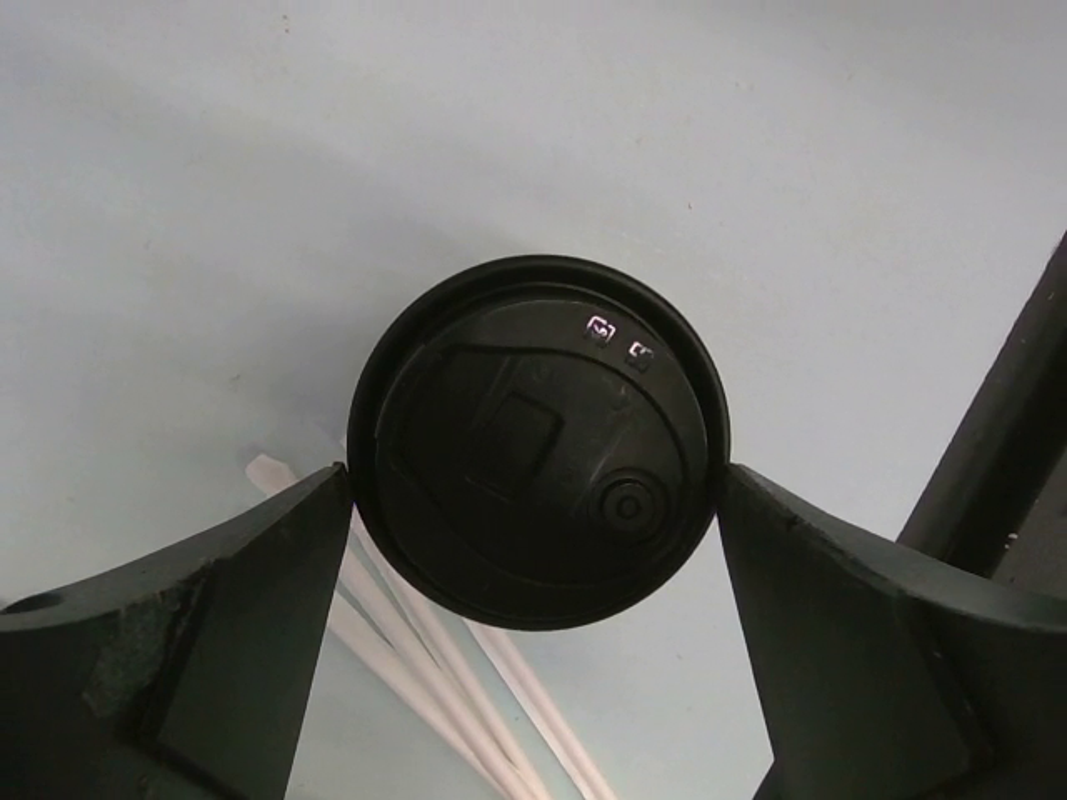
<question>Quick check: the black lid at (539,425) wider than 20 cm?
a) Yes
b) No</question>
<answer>b)</answer>
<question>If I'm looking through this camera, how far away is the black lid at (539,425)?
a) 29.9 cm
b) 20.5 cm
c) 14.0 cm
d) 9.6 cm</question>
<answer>c)</answer>
